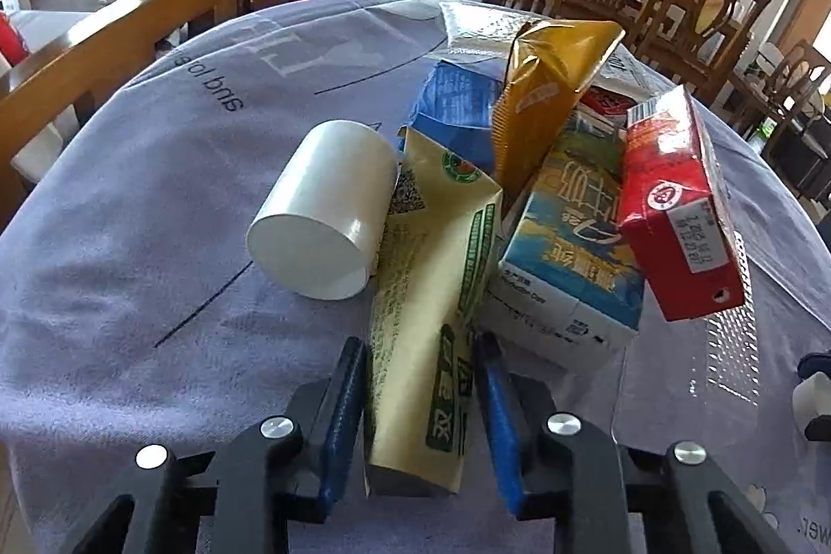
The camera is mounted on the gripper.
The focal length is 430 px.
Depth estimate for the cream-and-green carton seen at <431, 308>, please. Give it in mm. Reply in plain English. Its depth is about 104 millimeters.
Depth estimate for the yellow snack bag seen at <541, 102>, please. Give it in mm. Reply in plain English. Its depth is about 153 millimeters.
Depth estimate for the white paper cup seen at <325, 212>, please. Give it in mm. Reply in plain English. Its depth is about 118 millimeters.
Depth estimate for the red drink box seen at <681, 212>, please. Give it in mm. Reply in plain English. Its depth is about 103 millimeters.
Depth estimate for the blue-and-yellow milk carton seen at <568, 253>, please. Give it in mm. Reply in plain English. Its depth is about 123 millimeters.
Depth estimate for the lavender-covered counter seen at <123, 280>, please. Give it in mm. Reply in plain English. Its depth is about 126 millimeters.
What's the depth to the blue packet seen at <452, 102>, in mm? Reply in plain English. The camera is 188 millimeters from the blue packet seen at <452, 102>.
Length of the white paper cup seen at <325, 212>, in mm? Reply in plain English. It measures roughly 63 millimeters.
